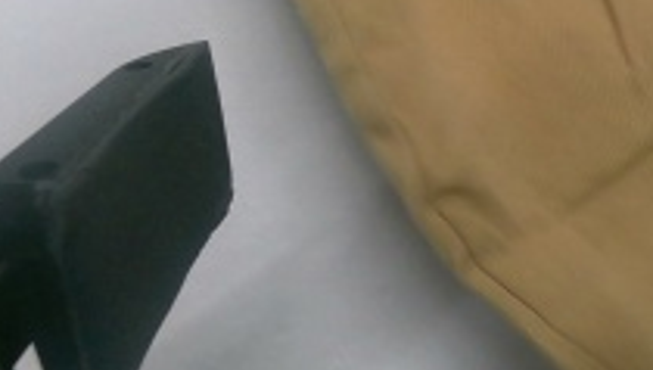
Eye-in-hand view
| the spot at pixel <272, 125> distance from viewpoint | 15.4 centimetres. |
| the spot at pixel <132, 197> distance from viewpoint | 8.2 centimetres. |
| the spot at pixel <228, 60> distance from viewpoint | 16.1 centimetres. |
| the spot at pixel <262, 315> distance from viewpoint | 13.9 centimetres. |
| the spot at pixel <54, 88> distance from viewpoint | 15.9 centimetres. |
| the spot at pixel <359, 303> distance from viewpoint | 13.9 centimetres. |
